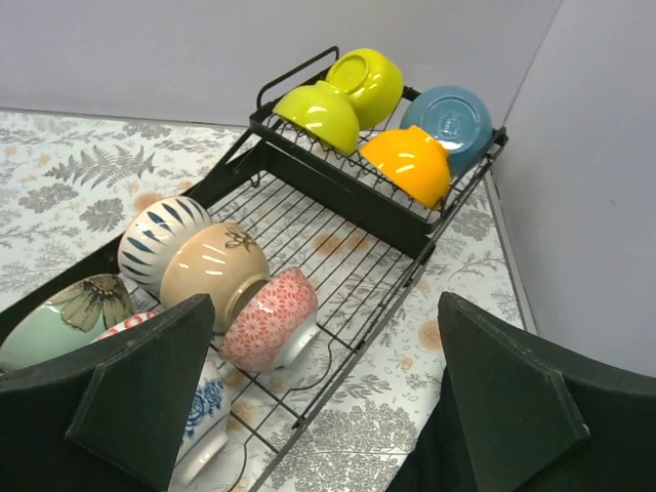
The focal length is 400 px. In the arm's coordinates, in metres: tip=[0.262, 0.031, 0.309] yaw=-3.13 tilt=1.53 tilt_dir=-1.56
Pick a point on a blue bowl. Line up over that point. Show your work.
Blue bowl: at (449, 112)
Where the gripper would land: (308, 460)
Gap right in the image ~ 0.152 m
Gap up in the image ~ 0.348 m
Image right, in the arm's axes = (cos(yaw), sin(yaw)) = (cos(-3.13), sin(-3.13)) = (-1.000, -0.012)
Image up, in the arm's axes = (-sin(yaw), cos(yaw)) = (0.012, -1.000)
Move = gap right * image right + gap up * image up = 0.152 * (-1.000, -0.012) + 0.348 * (0.012, -1.000) = (-0.148, -0.350) m
New position = tip + move = (0.262, 0.031) + (-0.148, -0.350) = (0.114, -0.319) m
Distance to move = sqrt((-0.148)**2 + (-0.350)**2) = 0.380 m
Lined up already (within 0.02 m)? 0.380 >= 0.02, so no
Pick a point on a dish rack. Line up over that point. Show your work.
Dish rack: at (322, 212)
Where the gripper would land: (308, 460)
Gap right in the image ~ 0.009 m
Gap up in the image ~ 0.319 m
Image right, in the arm's axes = (cos(yaw), sin(yaw)) = (cos(-3.13), sin(-3.13)) = (-1.000, -0.012)
Image up, in the arm's axes = (-sin(yaw), cos(yaw)) = (0.012, -1.000)
Move = gap right * image right + gap up * image up = 0.009 * (-1.000, -0.012) + 0.319 * (0.012, -1.000) = (-0.005, -0.319) m
New position = tip + move = (0.262, 0.031) + (-0.005, -0.319) = (0.257, -0.288) m
Distance to move = sqrt((-0.005)**2 + (-0.319)**2) = 0.319 m
Lined up already (within 0.02 m)? 0.319 >= 0.02, so no
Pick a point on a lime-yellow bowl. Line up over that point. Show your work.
Lime-yellow bowl: at (365, 74)
Where the gripper would land: (308, 460)
Gap right in the image ~ 0.054 m
Gap up in the image ~ 0.413 m
Image right, in the arm's axes = (cos(yaw), sin(yaw)) = (cos(-3.13), sin(-3.13)) = (-1.000, -0.012)
Image up, in the arm's axes = (-sin(yaw), cos(yaw)) = (0.012, -1.000)
Move = gap right * image right + gap up * image up = 0.054 * (-1.000, -0.012) + 0.413 * (0.012, -1.000) = (-0.049, -0.414) m
New position = tip + move = (0.262, 0.031) + (-0.049, -0.414) = (0.213, -0.383) m
Distance to move = sqrt((-0.049)**2 + (-0.414)**2) = 0.417 m
Lined up already (within 0.02 m)? 0.417 >= 0.02, so no
